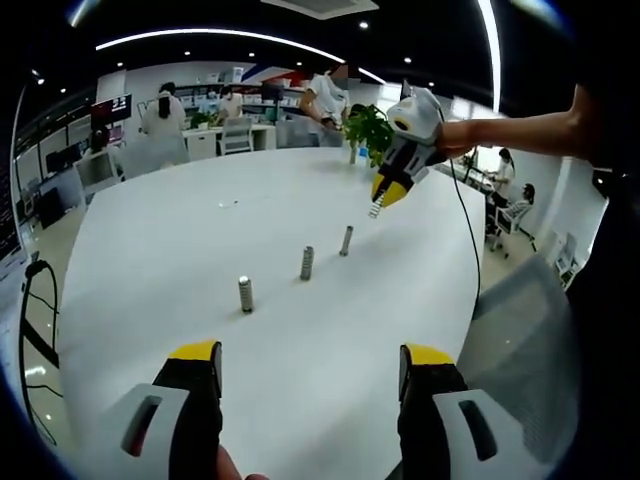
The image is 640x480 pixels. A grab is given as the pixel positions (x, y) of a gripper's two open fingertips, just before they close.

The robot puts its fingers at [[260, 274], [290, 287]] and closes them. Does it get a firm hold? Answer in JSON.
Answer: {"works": false, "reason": "misses"}

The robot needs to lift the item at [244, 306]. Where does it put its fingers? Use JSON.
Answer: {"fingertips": [[232, 299], [260, 295]]}

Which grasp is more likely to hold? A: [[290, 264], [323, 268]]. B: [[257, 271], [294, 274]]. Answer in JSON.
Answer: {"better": "A", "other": "misses"}

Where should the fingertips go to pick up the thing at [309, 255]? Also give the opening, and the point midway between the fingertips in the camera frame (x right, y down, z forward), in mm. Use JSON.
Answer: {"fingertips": [[296, 264], [317, 266]], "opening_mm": 31, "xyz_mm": [-12, 23, 314]}

